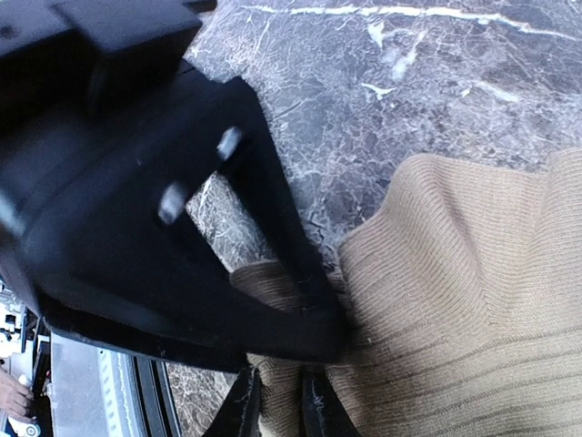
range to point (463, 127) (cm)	8.5
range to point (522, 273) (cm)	6.1
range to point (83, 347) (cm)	28.5
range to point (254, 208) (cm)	7.9
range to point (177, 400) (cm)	14.5
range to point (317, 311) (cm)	8.1
